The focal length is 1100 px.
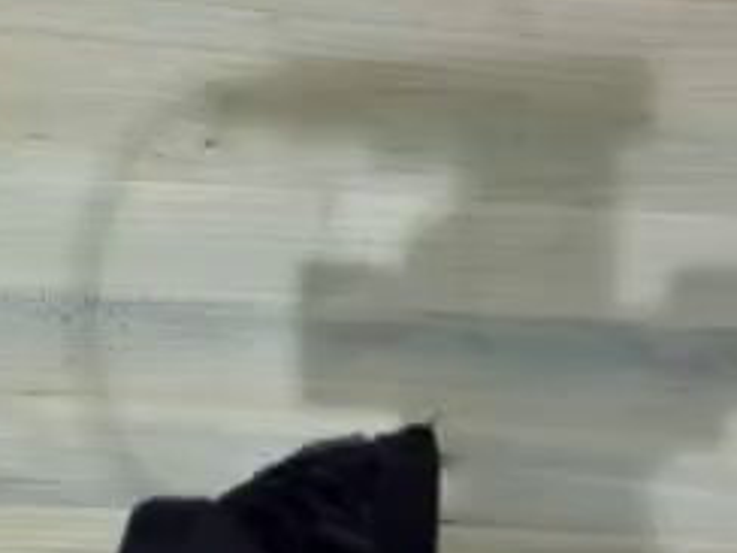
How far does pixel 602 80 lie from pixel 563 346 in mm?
108

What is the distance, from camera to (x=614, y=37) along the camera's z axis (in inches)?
17.29

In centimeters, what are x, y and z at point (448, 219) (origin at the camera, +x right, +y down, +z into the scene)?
(3.3, -2.3, 44.9)

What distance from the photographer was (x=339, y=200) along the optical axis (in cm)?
45.1

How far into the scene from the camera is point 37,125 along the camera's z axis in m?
0.453

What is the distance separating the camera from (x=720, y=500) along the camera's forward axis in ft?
1.494

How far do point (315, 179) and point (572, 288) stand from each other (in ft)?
0.372

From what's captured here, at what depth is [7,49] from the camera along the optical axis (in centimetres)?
45.1

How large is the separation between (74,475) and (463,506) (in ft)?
0.542

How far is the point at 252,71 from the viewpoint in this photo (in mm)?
447

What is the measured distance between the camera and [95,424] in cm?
46.4

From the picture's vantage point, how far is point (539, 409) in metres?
0.455

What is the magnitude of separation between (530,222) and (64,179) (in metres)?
0.188

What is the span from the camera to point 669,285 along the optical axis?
44.7cm

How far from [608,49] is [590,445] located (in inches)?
6.35

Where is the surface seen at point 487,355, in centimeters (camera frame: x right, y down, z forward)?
(5.0, 3.3, 45.4)

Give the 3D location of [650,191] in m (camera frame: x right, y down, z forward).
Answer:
(0.115, -0.034, 0.444)
